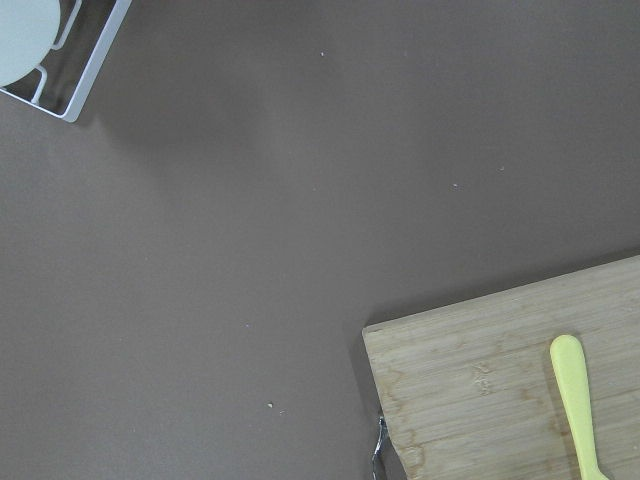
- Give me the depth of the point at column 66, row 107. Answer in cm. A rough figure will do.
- Approximately 34 cm
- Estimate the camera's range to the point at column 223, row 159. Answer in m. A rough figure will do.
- Approximately 0.34 m
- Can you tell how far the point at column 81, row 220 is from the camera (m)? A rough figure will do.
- Approximately 0.34 m
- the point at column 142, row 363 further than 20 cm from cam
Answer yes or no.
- Yes
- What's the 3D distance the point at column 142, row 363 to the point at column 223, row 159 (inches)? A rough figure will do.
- Approximately 6 in
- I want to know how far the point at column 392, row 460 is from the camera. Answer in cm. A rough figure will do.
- Approximately 33 cm
